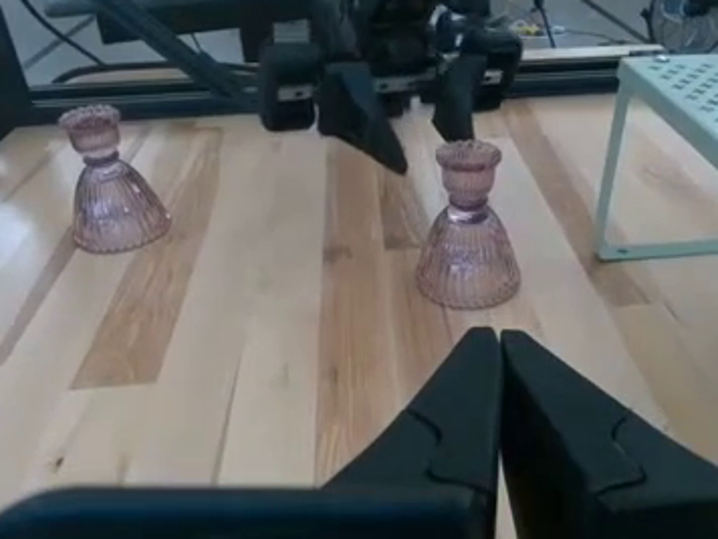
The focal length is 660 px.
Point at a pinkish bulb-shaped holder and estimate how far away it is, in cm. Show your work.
Pixel: (120, 212)
Edges: (107, 108), (124, 250)
Size in the image = sqrt((124 - 107)**2 + (250 - 108)**2) = 143 px
Real size ~ 9.9 cm
Depth = focal length * real size / size in the image = 660 * 9.9 / 143 = 45.7 cm
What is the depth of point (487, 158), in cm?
37.9
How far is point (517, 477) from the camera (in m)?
0.089
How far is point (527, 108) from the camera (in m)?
0.695
